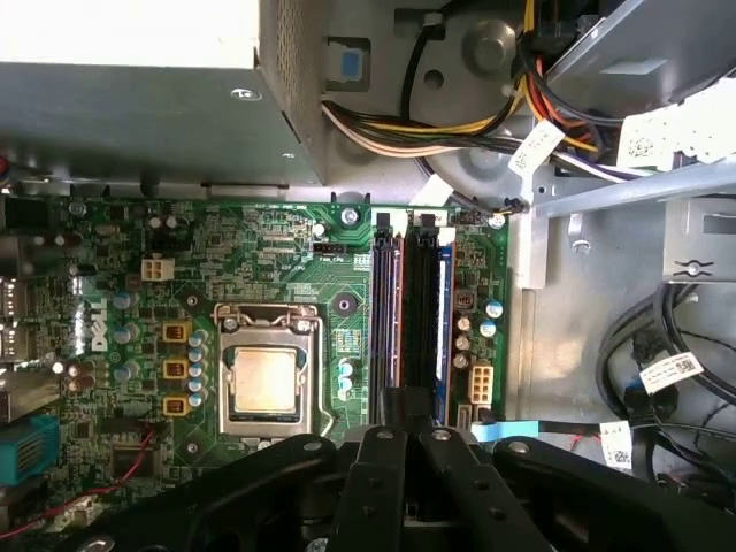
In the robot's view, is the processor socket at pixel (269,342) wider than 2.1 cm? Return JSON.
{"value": true}
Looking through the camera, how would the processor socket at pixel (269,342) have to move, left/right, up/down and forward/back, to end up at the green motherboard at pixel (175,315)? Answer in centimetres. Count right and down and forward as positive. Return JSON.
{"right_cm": -4.7, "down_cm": -1.3, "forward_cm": 0.2}
